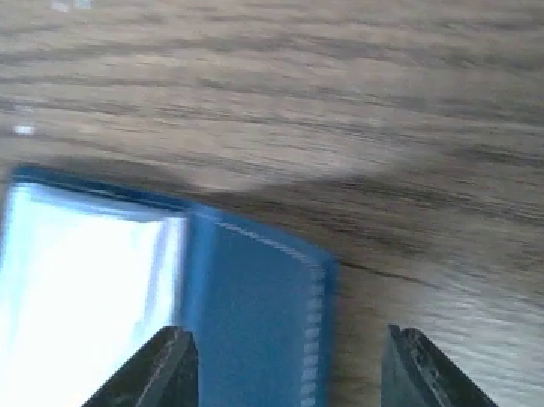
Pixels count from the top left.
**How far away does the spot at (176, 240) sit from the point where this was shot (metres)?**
0.178

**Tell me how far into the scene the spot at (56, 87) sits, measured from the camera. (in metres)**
0.212

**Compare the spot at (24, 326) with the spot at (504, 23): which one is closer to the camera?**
spot at (504, 23)

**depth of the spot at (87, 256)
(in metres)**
0.182

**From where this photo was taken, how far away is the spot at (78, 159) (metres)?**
0.208

